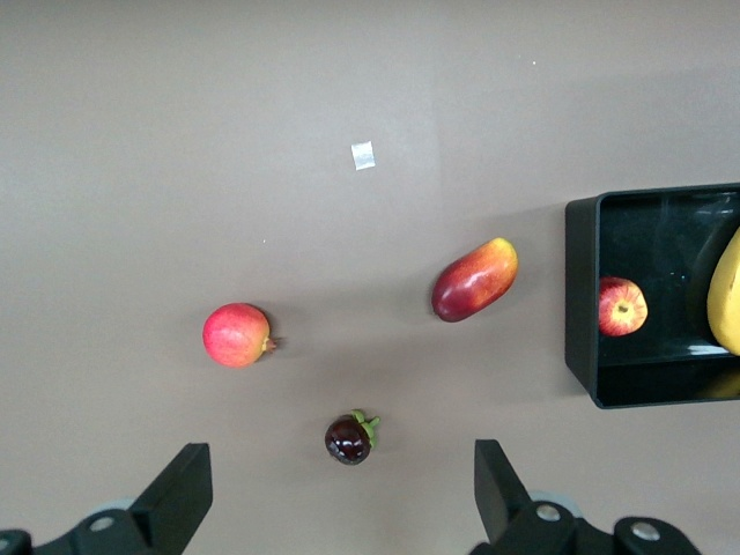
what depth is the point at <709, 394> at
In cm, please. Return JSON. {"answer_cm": 49.4}
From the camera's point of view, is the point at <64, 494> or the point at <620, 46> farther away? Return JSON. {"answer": "point at <64, 494>"}
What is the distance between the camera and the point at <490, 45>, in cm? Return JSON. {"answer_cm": 52.2}
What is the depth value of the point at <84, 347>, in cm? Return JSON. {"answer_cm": 58.9}
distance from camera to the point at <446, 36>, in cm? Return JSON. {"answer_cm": 52.0}
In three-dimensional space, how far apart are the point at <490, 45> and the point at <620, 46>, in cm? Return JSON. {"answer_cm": 15.2}
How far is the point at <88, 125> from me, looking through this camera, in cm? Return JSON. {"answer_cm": 53.9}
